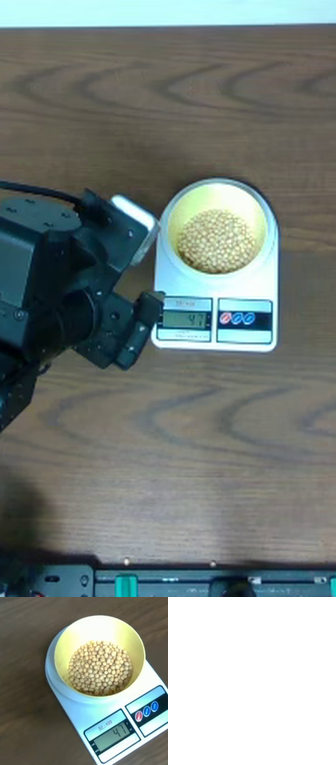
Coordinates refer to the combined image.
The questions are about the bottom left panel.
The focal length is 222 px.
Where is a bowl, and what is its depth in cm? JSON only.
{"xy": [97, 625], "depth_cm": 31.3}
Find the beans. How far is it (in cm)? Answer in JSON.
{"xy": [101, 669], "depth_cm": 31.7}
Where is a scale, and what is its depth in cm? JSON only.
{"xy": [77, 718], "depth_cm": 32.7}
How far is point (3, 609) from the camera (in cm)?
41.2
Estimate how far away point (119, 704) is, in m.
0.333
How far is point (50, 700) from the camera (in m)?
0.359
